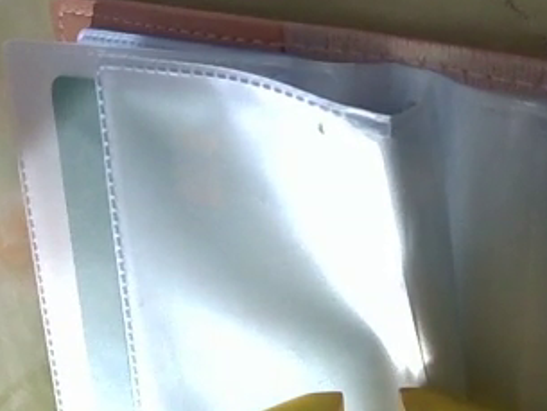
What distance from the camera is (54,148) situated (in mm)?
119

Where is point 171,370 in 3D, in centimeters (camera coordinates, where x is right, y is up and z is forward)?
(-1.7, -2.8, 12.5)

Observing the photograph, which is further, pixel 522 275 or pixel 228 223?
pixel 228 223

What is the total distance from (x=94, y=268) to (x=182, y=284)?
0.064ft

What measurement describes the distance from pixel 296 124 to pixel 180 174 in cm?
2.5

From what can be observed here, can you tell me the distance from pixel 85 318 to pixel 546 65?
9.4cm

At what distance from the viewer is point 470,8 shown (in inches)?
2.97

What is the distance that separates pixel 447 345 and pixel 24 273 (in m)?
0.137

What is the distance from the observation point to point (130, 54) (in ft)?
0.334

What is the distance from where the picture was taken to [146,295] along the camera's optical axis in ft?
0.399

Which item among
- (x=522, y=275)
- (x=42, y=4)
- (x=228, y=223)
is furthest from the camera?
(x=42, y=4)

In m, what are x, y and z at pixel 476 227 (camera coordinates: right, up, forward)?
(0.024, -0.003, 0.081)

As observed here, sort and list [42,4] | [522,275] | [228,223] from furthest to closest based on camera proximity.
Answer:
1. [42,4]
2. [228,223]
3. [522,275]

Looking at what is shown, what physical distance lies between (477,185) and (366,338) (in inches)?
1.06

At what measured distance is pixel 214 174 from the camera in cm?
10.0

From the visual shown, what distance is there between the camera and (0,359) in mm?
229

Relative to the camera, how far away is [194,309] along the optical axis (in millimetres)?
115

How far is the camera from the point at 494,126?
7.6 centimetres

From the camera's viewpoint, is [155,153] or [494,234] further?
[155,153]

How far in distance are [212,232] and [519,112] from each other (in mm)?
50

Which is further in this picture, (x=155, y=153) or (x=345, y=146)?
(x=155, y=153)

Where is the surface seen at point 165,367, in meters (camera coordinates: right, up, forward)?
(-0.018, -0.027, 0.125)

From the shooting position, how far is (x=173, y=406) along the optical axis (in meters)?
0.128
